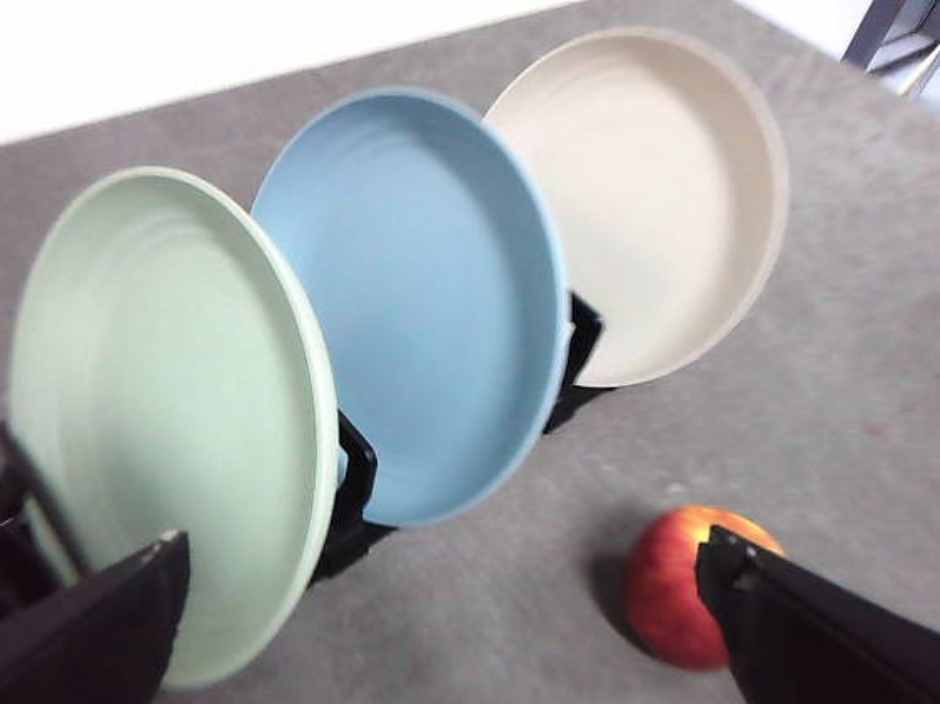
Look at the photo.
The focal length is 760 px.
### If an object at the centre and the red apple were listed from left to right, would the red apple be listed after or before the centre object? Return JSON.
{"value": "after"}

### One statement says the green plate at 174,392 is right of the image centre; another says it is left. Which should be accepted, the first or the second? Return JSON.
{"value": "the second"}

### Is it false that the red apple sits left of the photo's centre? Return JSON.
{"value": "yes"}

